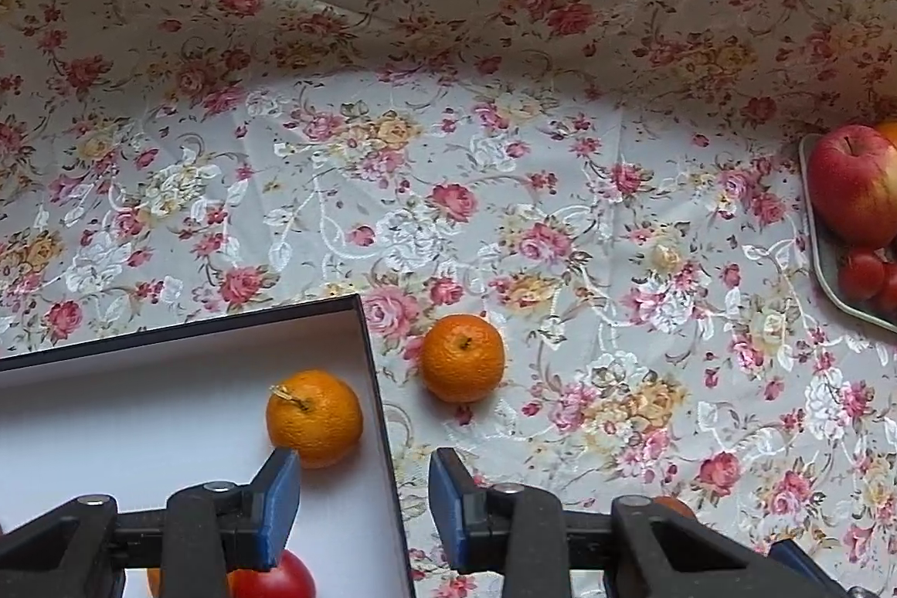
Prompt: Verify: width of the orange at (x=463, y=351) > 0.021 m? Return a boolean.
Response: true

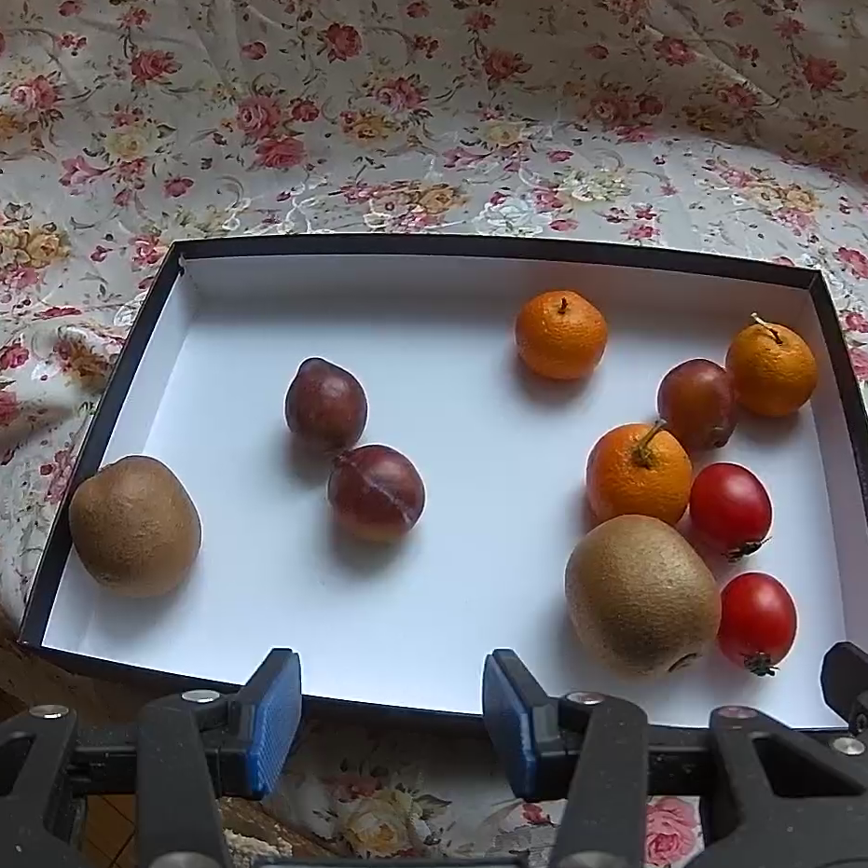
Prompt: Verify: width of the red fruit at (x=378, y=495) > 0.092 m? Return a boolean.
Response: false

